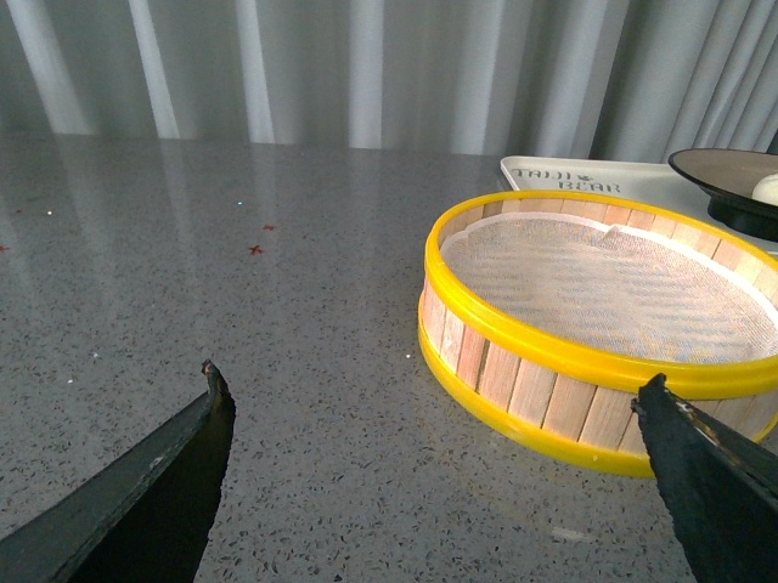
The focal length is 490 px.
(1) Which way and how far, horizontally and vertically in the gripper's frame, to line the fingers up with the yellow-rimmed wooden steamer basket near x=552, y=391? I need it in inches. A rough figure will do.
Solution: 3 in to the right, 3 in down
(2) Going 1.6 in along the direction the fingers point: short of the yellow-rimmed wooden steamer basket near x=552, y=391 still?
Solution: yes
